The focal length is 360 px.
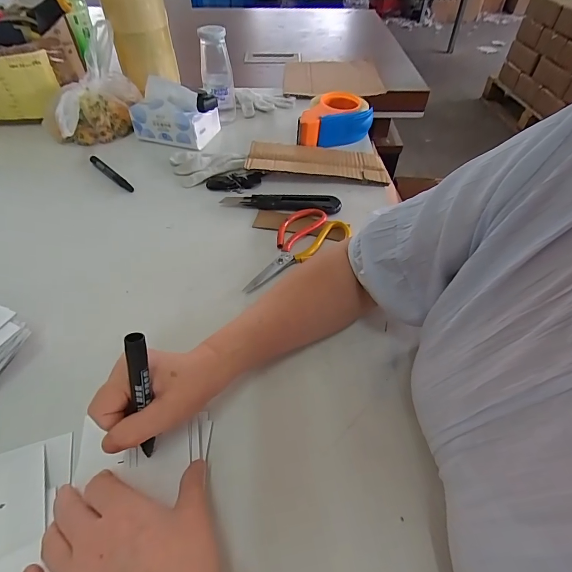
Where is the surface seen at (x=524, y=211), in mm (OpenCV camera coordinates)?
(160, -50, 243)

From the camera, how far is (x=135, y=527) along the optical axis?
220 millimetres

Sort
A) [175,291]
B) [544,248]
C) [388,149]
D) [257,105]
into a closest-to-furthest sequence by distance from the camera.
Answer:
[544,248] → [175,291] → [257,105] → [388,149]

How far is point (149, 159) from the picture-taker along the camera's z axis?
2.250ft

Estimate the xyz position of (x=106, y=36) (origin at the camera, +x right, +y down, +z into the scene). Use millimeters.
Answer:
(-331, -459, 666)

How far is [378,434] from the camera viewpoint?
0.35m

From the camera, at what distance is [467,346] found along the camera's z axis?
0.27 metres

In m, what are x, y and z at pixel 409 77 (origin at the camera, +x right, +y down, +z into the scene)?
(0.373, -0.627, 1.088)

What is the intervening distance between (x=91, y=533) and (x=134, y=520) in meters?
0.03

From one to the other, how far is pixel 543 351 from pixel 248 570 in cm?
27.1

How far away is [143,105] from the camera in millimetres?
665

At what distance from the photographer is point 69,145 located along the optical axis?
679 mm

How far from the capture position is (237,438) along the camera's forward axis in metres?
0.35

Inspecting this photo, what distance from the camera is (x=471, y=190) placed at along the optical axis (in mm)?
283

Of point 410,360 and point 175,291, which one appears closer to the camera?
point 410,360

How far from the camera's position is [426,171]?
2259 millimetres

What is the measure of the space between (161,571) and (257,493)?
0.436 feet

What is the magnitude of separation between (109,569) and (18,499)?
15.3 centimetres

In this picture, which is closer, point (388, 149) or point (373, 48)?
point (388, 149)

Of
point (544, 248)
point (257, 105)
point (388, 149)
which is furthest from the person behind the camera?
point (388, 149)

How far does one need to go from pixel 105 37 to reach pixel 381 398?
30.56 inches

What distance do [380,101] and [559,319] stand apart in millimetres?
797

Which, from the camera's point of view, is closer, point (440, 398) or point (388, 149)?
point (440, 398)
